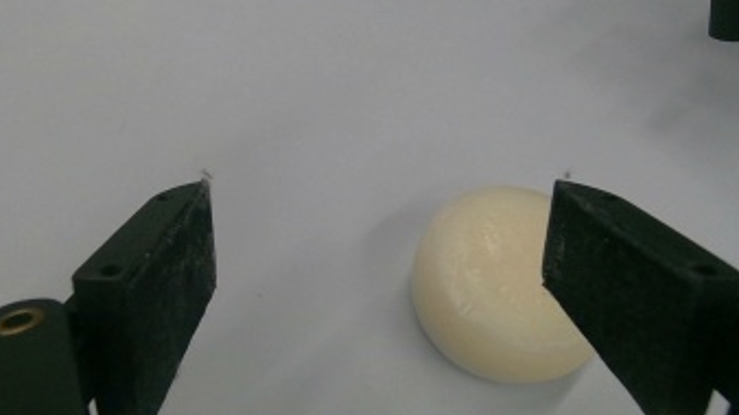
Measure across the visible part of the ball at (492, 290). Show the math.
Actual size: about 6.4 cm
Edges: (465, 195), (519, 383)
Size in the image = sqrt((519 - 465)^2 + (383 - 195)^2) = 196 px
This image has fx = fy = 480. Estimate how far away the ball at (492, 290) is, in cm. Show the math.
Depth = focal length * actual size / size in the image = 480 * 6.4 / 196 = 15.7 cm
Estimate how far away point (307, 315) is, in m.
0.18
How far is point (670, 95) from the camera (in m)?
0.25
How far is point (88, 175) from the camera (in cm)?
21.3
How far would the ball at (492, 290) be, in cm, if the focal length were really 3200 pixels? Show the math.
Depth = focal length * actual size / size in the image = 3200 * 6.4 / 196 = 104.5 cm
